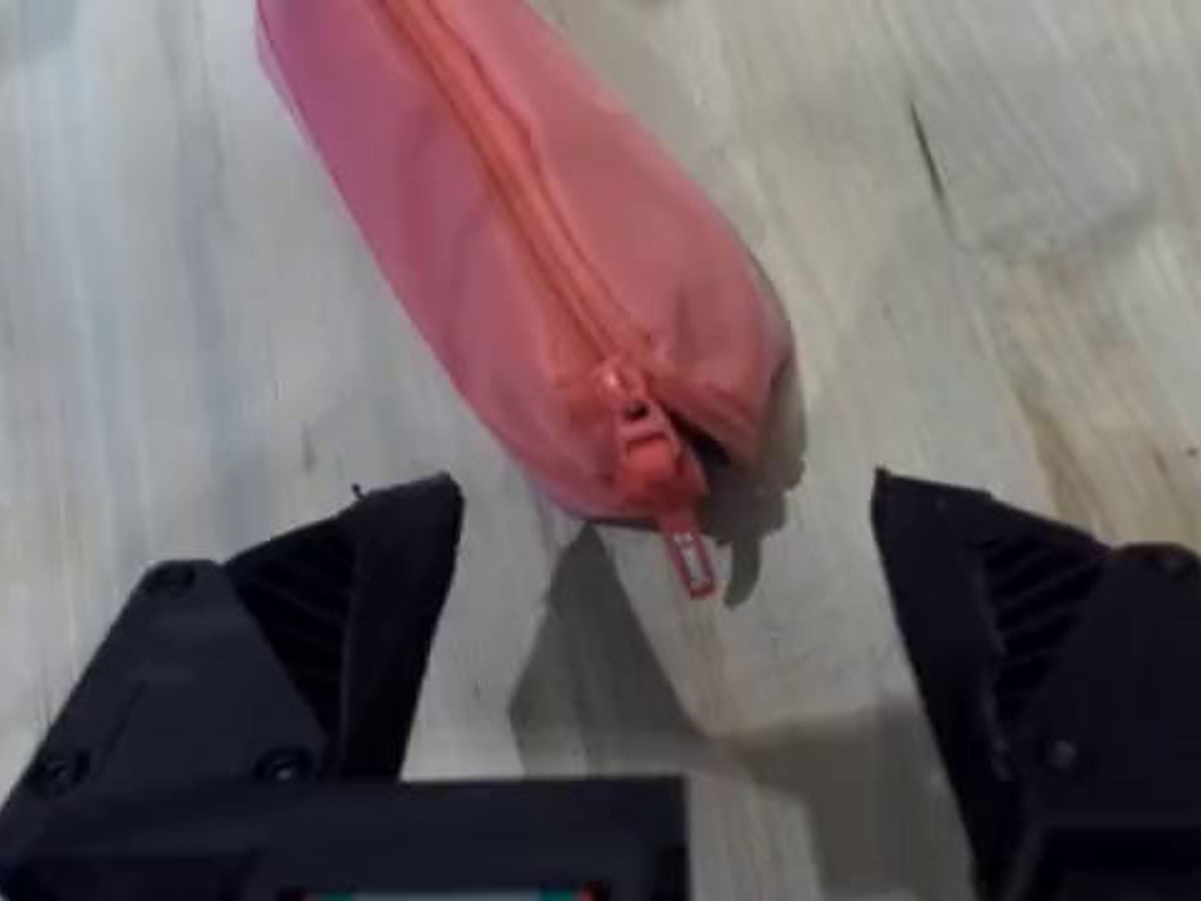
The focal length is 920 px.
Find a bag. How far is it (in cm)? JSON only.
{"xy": [559, 251], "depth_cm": 18.5}
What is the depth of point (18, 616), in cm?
33.3
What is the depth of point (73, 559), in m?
0.328
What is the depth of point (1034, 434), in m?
0.226
